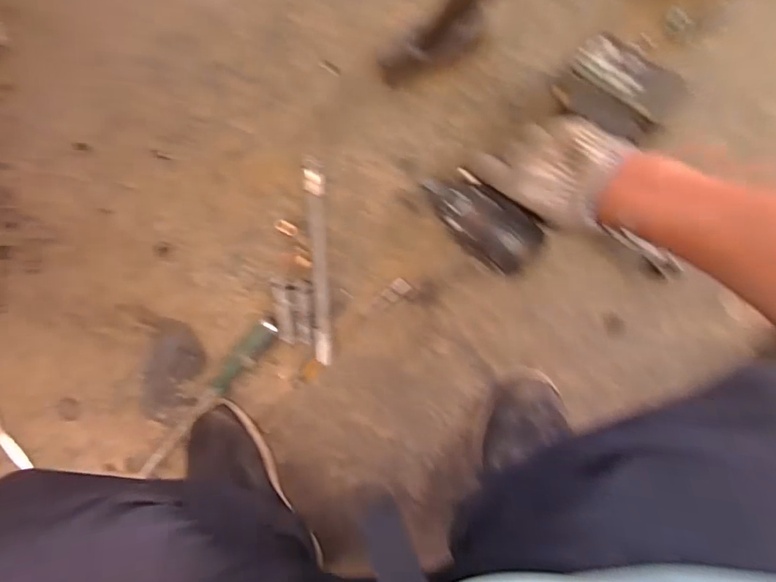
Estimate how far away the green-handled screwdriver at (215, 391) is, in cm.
62.8
